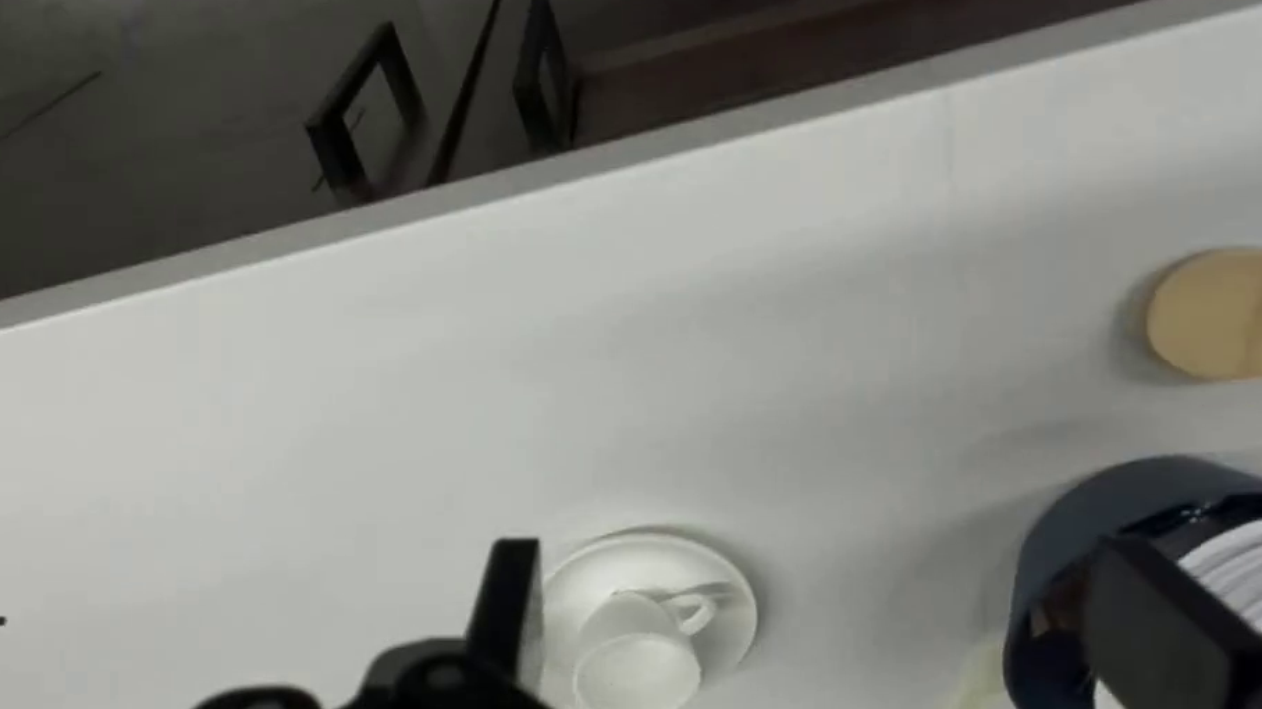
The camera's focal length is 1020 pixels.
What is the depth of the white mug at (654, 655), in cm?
54.2
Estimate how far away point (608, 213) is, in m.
0.42
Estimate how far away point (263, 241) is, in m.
0.44
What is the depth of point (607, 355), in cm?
45.5
